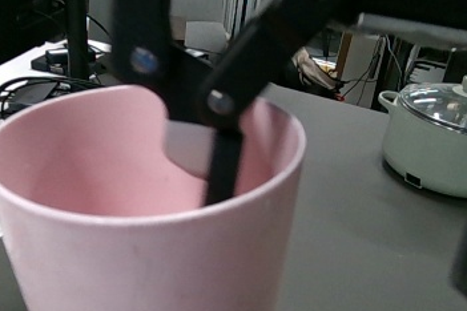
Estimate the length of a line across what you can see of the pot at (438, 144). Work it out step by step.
Physical size ≈ 20.7 cm
Opposite edges: (430, 83), (445, 193)
Apparent size = √((445 − 430)² + (193 − 83)²) = 111 px
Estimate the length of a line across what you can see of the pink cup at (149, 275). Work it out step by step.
Physical size ≈ 5.7 cm
Opposite edges: (10, 261), (277, 289)
Apparent size = √((277 − 10)² + (289 − 261)²) = 268 px
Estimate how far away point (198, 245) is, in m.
0.088
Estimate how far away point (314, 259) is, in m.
0.738
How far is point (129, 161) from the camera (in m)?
0.148
